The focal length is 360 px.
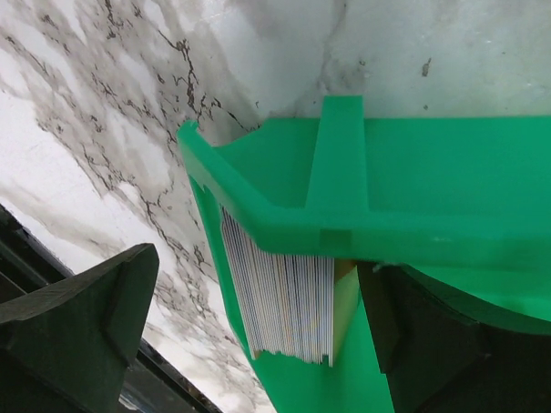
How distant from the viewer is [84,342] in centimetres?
9.1

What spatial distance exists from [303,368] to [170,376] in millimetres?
218

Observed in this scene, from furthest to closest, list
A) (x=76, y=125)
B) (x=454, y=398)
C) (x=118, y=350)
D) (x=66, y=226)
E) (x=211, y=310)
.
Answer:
1. (x=211, y=310)
2. (x=66, y=226)
3. (x=76, y=125)
4. (x=118, y=350)
5. (x=454, y=398)

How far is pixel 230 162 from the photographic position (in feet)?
0.383

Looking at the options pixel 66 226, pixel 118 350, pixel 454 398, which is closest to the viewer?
pixel 454 398

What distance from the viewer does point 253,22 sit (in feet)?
0.413

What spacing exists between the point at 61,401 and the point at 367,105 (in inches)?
5.21

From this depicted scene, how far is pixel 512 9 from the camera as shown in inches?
4.39

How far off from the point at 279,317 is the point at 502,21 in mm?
126

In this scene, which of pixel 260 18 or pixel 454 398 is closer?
pixel 454 398

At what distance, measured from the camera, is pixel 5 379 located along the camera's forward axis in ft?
0.211

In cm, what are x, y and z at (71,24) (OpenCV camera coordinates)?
(-7.9, -7.1, 13.7)

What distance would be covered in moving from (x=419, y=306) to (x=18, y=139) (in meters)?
0.196

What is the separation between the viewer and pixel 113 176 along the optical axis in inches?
7.15

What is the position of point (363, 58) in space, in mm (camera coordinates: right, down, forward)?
(32, -53, 127)

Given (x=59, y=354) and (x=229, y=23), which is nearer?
(x=59, y=354)

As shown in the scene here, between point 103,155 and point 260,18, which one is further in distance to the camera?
point 103,155

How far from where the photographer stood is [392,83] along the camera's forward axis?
13.1cm

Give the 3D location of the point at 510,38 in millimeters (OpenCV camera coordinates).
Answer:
(77, -55, 116)

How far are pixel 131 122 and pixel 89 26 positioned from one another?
40mm

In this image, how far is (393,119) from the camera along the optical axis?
0.138m

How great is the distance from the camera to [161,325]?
0.869 feet

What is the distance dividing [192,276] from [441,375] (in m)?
0.169
